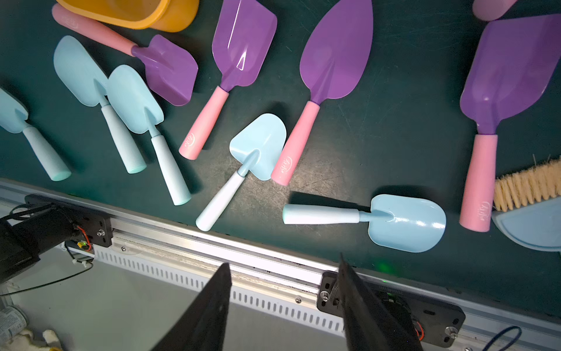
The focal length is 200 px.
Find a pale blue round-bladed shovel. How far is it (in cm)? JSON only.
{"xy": [407, 223], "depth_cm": 24.8}
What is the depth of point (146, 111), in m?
0.292
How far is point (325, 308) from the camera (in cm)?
31.8
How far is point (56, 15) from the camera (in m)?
0.255
